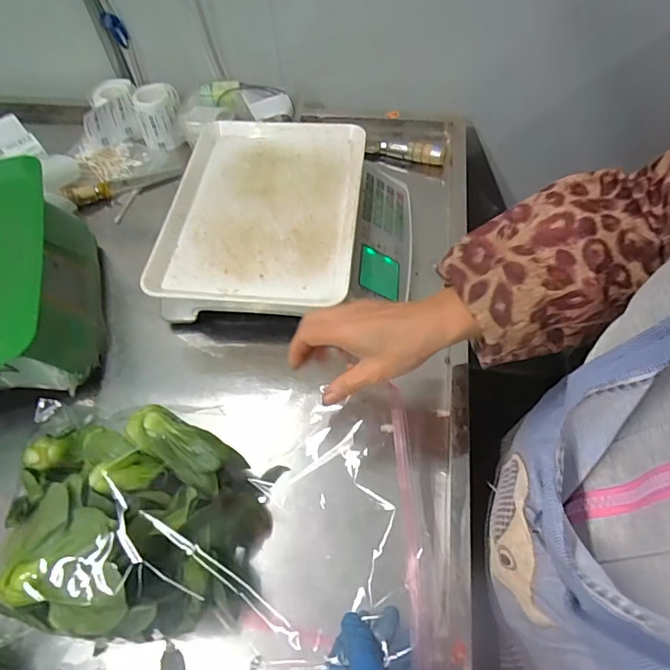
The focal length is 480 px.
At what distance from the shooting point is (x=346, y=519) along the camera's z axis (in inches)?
15.75

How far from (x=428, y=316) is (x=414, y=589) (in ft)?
0.67

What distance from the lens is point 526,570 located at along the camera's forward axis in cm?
32.1

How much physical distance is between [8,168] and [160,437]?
0.38m

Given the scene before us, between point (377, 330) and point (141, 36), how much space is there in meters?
0.57

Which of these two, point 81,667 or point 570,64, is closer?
point 81,667

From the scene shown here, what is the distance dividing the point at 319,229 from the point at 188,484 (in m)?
0.29

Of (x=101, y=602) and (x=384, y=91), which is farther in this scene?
(x=384, y=91)

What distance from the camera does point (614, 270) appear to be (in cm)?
34.3

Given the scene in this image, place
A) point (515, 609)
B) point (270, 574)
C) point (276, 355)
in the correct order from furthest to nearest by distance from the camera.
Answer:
1. point (276, 355)
2. point (270, 574)
3. point (515, 609)

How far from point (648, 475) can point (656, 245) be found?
19.8cm

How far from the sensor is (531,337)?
0.36m

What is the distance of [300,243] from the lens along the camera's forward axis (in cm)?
51.3

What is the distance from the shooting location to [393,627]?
0.34 m

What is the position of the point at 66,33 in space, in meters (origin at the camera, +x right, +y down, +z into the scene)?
(-0.383, -0.430, 0.682)

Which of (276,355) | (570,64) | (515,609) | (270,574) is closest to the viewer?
(515,609)

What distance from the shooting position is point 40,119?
0.74 m

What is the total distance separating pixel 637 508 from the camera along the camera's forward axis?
0.21 meters

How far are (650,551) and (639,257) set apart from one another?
0.722 ft

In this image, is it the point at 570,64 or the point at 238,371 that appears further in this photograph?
the point at 570,64

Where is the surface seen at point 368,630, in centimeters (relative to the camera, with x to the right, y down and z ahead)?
(2.3, 20.2, 32.8)

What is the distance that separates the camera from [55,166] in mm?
679

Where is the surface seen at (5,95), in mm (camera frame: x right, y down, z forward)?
(-552, -400, 801)
